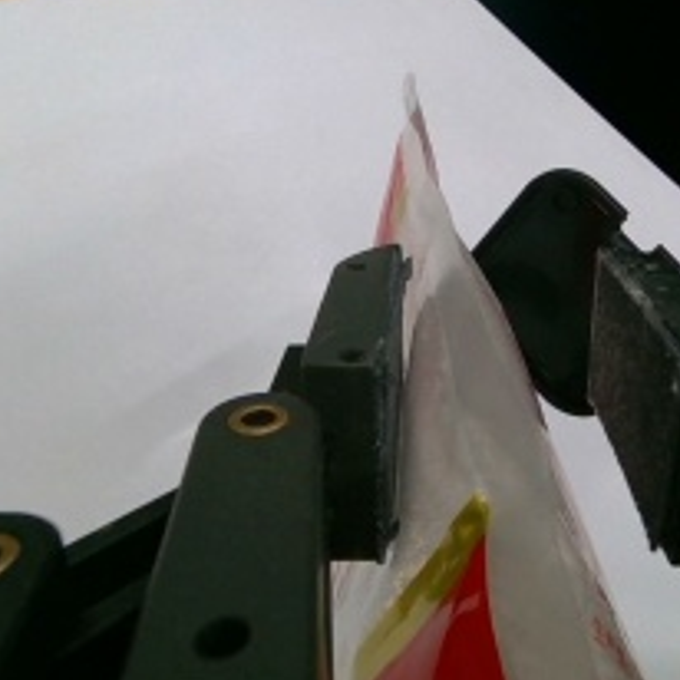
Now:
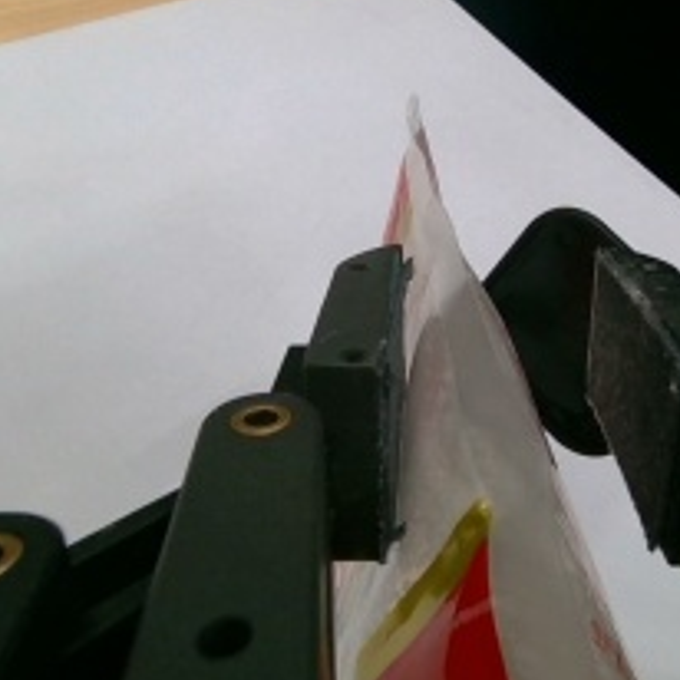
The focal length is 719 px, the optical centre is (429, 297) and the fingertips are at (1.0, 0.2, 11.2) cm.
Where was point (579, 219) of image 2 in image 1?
[576, 180]
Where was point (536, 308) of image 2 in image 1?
[533, 277]
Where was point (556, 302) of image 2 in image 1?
[554, 270]
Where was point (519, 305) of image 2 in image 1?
[514, 271]
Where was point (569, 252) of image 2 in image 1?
[566, 215]
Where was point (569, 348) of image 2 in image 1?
[568, 318]
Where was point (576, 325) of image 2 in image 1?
[575, 298]
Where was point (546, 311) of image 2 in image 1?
[545, 282]
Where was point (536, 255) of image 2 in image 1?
[532, 217]
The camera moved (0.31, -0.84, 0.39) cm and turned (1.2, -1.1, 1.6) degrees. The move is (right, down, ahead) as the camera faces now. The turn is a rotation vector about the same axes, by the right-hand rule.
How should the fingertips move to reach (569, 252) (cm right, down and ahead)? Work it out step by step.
Match in image 1: (566, 215)
Lens distortion: small
With the camera's turn undone = (566, 215) rotated by (-1.2, 1.1, -1.6) degrees = (578, 226)
Shift in y = 226 - 252 = -26 px
Pixels from centre = 226 - 297 = -71 px
Depth = (focal length · move down - pixels from centre · move ahead) / shift = (719 · (-0.84) - (-71) · 0.39) / (-26) = (-603.96 - (-27.69)) / (-26) = -576.27 / (-26) = 22.2 cm
Right of the camera = (x - centre x) · depth / focal length = (569 - 429) · 22.2 / 719 = 4.3 cm
Down from the camera = (y - centre y) · depth / focal length = (252 - 297) · 22.2 / 719 = -1.4 cm
From the fingertips = (right, down, depth) - fingertips = (4.3, -1.4, 22.2) - (1.0, 0.2, 11.2) = (3.3, -1.6, 11.0) cm
Would the fingertips close on that exact spot? no
